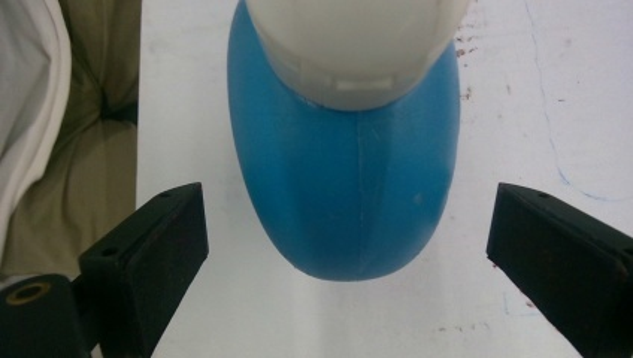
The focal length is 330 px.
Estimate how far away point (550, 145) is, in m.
0.234
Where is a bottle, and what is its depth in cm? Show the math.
Position in the image: (351, 185)
Edge pixels: (235, 140), (457, 140)
Apparent size = 457 - 235 = 222 px
Physical size ≈ 4.4 cm
Distance = focal length × physical size / apparent size = 330 × 4.4 / 222 = 6.5 cm
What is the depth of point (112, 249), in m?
0.063
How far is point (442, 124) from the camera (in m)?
0.065
